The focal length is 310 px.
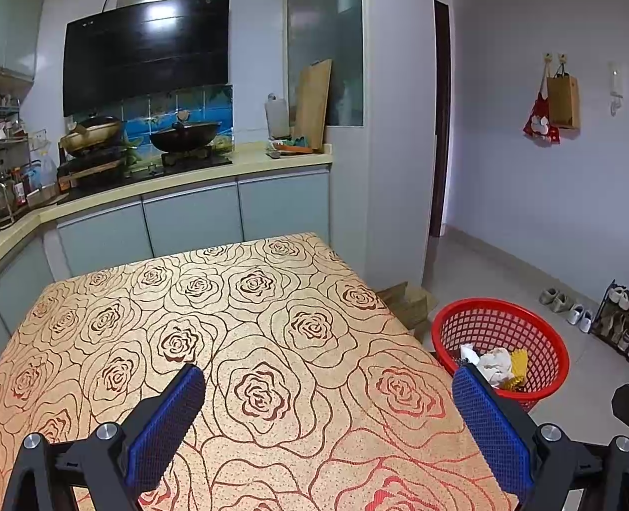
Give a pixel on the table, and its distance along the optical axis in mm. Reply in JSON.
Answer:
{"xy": [252, 351], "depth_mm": 344}

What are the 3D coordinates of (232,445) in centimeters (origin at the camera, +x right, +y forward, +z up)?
(-7.4, 22.7, -16.5)

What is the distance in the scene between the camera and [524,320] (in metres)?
0.39

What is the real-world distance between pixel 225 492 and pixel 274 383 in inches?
5.13

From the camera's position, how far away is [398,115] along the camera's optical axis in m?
0.96

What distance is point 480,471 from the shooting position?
7.21 inches

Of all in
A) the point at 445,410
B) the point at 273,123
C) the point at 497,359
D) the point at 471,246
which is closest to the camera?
the point at 445,410

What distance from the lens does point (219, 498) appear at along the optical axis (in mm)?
177

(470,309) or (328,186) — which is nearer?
(470,309)

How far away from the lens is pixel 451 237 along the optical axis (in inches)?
95.36

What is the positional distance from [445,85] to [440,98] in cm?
12.7

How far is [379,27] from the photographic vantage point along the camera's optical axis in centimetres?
80.3

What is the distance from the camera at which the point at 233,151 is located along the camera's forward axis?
5.018 feet

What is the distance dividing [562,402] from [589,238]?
107.5cm

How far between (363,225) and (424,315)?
448 millimetres

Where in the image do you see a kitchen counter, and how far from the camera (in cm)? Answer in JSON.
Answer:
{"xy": [152, 186], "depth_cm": 96.4}

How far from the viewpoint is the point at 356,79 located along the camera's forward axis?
0.94 m

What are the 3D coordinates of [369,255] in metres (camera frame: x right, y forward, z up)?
(0.207, 1.145, 0.000)

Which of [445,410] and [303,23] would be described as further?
[303,23]
